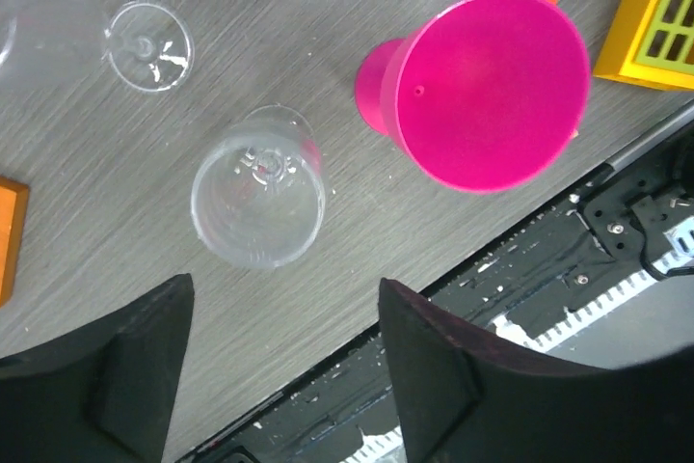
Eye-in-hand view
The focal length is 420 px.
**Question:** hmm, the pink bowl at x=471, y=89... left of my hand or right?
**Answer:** Right.

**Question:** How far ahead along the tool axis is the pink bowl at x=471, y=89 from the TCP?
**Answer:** Around 4.9 inches.

